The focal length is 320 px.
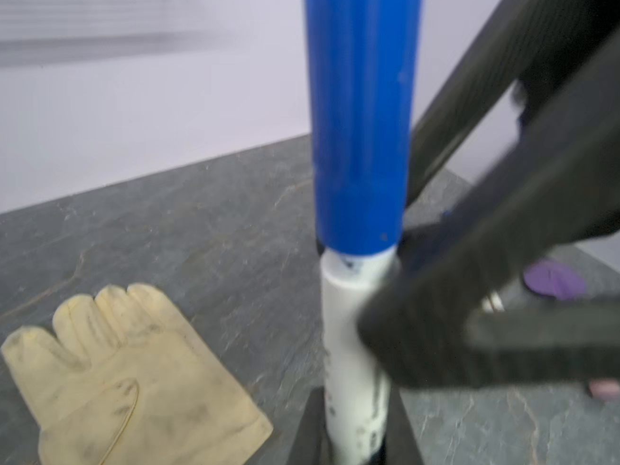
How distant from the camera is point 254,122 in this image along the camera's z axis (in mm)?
650

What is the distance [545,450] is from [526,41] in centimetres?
35.5

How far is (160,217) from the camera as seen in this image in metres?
0.499

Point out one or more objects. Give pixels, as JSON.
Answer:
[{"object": "pen", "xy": [356, 363]}]

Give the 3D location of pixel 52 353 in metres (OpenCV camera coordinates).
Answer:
(-0.239, 0.106, 0.336)

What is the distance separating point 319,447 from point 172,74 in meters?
0.590

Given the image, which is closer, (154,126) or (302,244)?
(302,244)

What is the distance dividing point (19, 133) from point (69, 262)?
190 mm

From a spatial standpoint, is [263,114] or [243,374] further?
[263,114]

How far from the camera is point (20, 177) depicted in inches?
19.73

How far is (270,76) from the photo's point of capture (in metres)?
0.625

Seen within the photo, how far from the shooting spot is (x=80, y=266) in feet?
1.408

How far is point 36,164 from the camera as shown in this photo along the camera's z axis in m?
0.504

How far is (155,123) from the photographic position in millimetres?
556

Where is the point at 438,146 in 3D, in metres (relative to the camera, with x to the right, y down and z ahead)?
(0.030, -0.019, 0.070)

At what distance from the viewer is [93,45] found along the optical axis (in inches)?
18.61

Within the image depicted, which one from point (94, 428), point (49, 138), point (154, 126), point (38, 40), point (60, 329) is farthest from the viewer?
point (154, 126)

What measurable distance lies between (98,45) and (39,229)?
0.247 m
